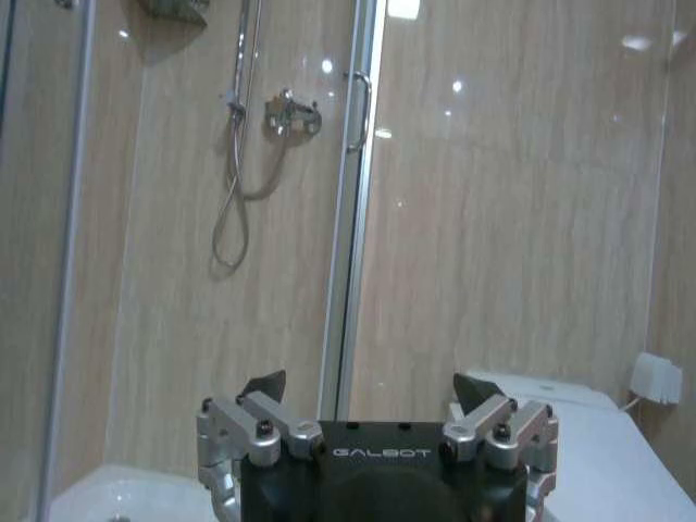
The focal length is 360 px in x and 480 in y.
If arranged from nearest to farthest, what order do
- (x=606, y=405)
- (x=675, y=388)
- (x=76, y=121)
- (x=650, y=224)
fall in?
1. (x=76, y=121)
2. (x=606, y=405)
3. (x=675, y=388)
4. (x=650, y=224)

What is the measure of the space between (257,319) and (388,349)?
18.92 inches

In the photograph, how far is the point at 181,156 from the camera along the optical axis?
4.216ft

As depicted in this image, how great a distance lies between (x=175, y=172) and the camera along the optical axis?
1.283 meters

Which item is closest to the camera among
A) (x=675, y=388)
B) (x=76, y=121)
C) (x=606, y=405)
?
(x=76, y=121)

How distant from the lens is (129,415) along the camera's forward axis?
124.8cm

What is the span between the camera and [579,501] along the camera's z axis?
71.6cm

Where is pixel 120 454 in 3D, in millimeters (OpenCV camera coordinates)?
(-827, 504, 1243)

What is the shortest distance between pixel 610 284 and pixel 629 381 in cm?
26.9

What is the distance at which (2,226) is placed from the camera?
0.786m

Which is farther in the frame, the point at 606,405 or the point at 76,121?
the point at 606,405

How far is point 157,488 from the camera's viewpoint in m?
1.197

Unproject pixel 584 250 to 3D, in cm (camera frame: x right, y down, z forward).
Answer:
(85.4, -3.8, 130.0)

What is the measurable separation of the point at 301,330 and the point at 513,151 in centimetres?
92.4

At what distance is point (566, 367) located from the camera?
4.214 ft

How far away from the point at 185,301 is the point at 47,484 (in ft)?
2.500

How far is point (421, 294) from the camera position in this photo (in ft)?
4.229

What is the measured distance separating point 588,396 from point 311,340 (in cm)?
88.2

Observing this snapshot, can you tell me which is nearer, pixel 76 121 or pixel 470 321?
pixel 76 121

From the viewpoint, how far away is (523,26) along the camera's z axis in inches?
52.06

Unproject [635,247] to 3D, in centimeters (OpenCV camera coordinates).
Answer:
(104.4, -4.7, 130.0)

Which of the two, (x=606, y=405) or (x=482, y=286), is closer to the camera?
(x=606, y=405)

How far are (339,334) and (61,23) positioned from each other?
96.7 cm
